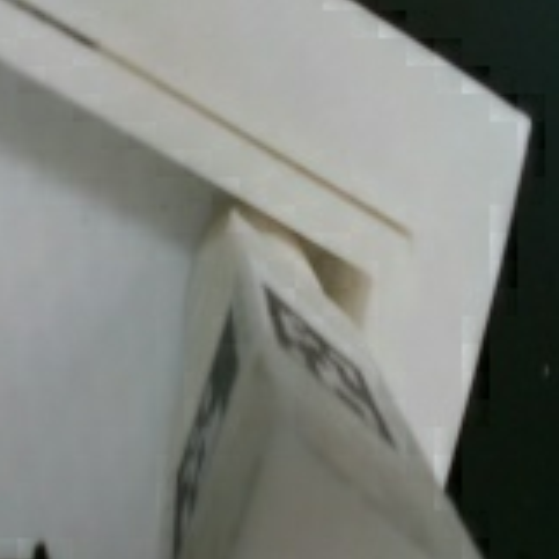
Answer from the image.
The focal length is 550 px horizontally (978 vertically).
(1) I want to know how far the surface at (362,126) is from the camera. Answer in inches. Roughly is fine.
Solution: About 4 in from the camera.
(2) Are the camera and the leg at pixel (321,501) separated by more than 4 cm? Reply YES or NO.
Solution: YES.
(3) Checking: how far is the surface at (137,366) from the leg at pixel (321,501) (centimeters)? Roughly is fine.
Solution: Close to 10 cm.
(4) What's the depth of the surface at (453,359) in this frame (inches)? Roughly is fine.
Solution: The surface at (453,359) sits about 5 in away.
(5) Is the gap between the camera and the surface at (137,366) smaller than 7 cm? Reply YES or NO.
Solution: NO.
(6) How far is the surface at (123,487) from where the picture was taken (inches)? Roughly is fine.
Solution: Depth: 6 in.
